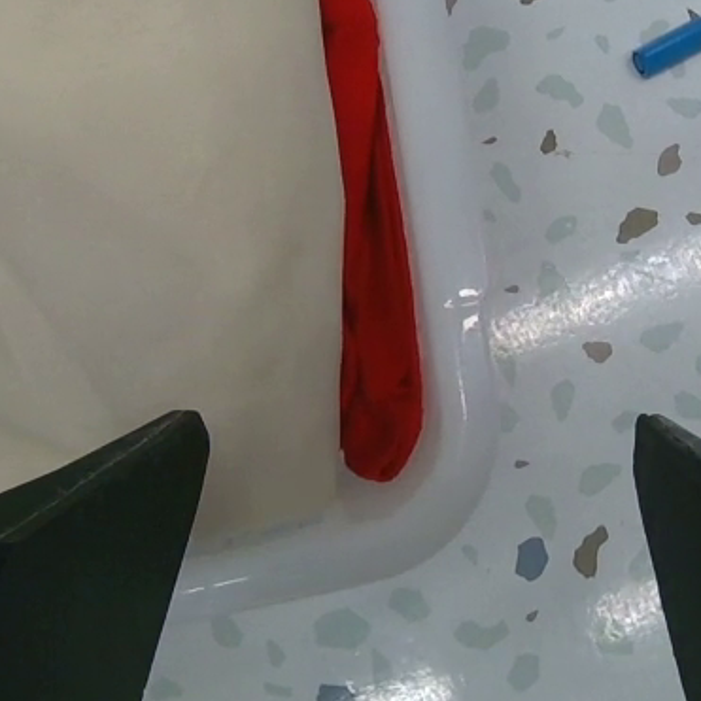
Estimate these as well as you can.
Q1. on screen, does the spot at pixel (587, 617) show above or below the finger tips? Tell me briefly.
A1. In the image, the spot at pixel (587, 617) is below the finger tips.

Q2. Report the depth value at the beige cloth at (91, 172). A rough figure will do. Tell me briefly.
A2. 16 cm, roughly.

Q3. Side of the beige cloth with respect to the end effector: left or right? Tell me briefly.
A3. For the beige cloth, it's left.

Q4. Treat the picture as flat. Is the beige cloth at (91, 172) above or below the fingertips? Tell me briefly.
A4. The beige cloth at (91, 172) appears above the fingertips in the picture.

